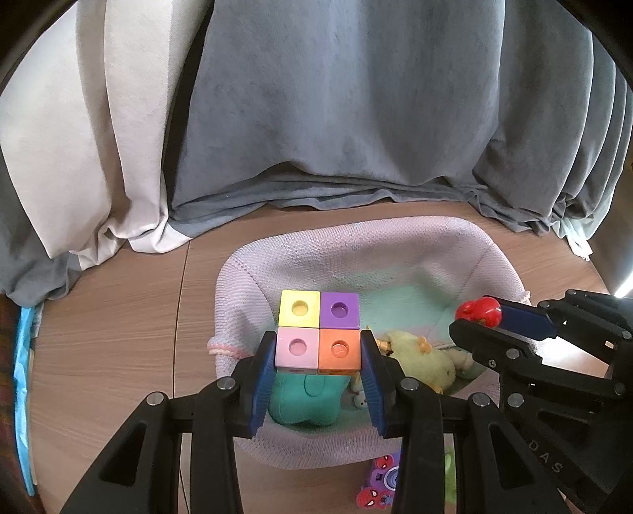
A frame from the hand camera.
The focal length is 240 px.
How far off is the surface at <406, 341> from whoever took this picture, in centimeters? 17.6 centimeters from the camera.
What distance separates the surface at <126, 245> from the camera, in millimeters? About 324 millimeters from the camera.
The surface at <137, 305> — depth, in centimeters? Estimated at 25.7 centimeters.
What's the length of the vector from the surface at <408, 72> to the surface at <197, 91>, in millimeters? Roughly 261 millimeters in a straight line.
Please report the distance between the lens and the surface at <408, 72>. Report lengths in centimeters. 22.6 centimeters, roughly.
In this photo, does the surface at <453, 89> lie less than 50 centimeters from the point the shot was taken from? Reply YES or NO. YES
